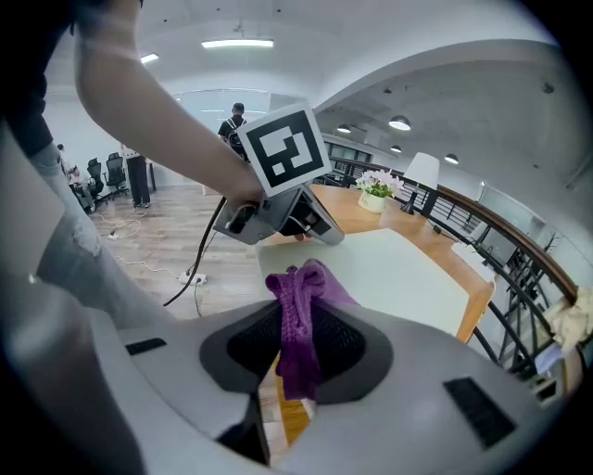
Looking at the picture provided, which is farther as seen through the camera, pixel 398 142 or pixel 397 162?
pixel 397 162

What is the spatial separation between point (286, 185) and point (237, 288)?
44.51 inches

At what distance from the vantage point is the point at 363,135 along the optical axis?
494.4 cm

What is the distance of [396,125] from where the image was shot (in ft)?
8.11

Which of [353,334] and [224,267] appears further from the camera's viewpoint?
[224,267]

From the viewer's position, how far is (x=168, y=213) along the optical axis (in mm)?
1796

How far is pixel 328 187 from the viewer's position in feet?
2.86

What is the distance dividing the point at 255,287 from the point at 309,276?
3.591 feet

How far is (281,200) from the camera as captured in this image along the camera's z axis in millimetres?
130

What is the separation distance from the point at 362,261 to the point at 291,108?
211mm

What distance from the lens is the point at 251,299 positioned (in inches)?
38.42

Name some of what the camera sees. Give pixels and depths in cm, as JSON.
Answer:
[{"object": "purple cloth", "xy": [302, 320], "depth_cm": 9.5}]

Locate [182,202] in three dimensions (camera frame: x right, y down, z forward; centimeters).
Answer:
(-218.7, -60.1, 220.2)

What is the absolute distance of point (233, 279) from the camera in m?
1.08

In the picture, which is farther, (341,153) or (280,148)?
(341,153)

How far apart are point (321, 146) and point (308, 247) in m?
0.14

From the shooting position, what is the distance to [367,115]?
382.2 cm

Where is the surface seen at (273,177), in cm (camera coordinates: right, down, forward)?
(-2.0, -4.7, 11.2)
